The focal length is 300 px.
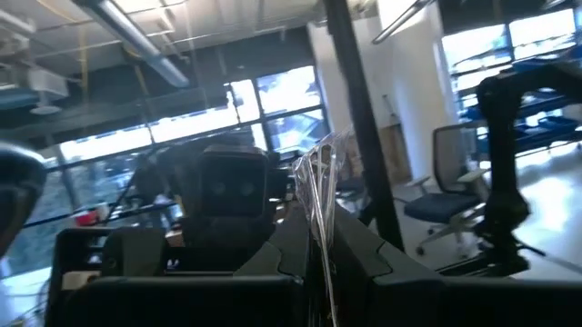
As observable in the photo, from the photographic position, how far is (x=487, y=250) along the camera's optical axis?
64.9cm

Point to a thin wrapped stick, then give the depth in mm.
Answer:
(320, 196), 97 mm

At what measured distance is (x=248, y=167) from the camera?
198 millimetres

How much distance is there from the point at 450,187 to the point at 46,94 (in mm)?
4998

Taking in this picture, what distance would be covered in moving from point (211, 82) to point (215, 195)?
14.793 ft

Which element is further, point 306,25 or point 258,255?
point 306,25

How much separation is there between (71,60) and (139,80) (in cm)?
81.4

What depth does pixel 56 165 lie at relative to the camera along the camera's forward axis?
4.209 m

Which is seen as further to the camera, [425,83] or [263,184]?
[425,83]

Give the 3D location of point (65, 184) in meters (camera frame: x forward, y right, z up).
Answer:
(4.236, -3.300, -0.268)

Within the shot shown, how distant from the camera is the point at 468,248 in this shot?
2.454 metres

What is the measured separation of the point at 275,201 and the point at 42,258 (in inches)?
220.87

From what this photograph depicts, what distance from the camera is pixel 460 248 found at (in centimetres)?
250.5

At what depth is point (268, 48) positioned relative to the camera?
14.424 feet

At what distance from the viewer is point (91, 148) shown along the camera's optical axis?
167.20 inches

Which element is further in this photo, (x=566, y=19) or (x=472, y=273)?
(x=566, y=19)

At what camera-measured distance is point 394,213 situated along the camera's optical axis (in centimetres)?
58.4

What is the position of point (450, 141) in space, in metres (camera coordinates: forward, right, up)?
(2.819, 1.518, 0.243)
